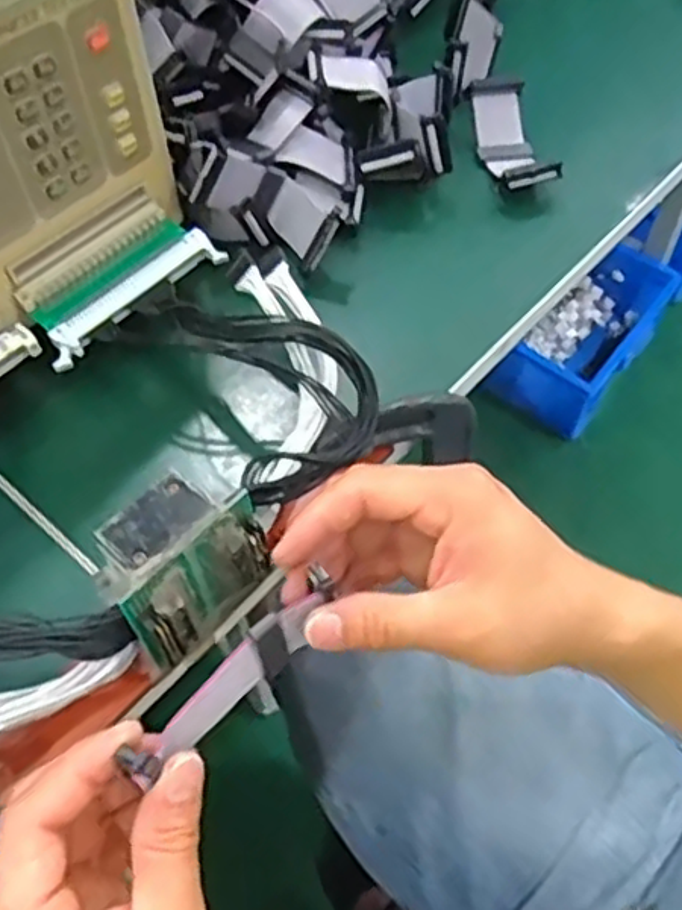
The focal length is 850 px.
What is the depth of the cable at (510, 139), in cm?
56.2
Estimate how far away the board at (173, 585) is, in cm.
35.0
